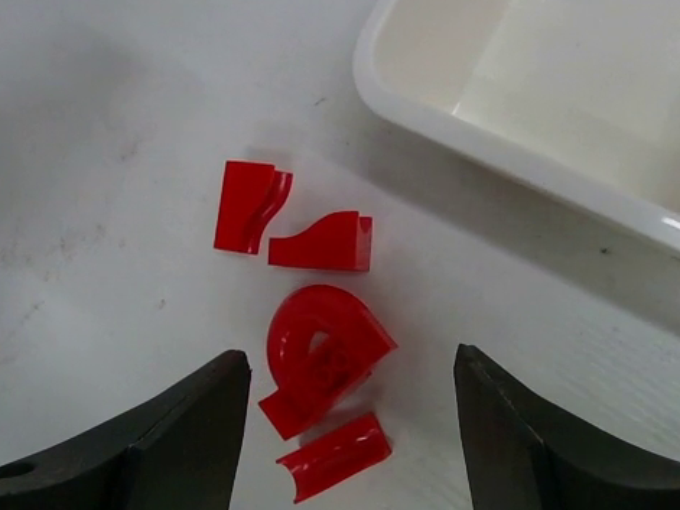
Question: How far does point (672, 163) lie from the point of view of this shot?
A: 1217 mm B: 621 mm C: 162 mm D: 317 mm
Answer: C: 162 mm

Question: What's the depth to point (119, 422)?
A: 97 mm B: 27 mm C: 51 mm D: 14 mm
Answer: A: 97 mm

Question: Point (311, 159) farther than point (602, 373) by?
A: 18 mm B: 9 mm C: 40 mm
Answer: C: 40 mm

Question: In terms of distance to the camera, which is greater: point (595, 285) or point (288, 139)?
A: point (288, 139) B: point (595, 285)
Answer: A: point (288, 139)

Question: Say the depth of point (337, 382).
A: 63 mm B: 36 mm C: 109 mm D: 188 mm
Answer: D: 188 mm

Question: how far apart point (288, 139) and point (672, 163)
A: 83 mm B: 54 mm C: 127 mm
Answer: C: 127 mm

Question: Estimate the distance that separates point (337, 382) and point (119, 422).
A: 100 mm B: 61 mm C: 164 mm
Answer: A: 100 mm

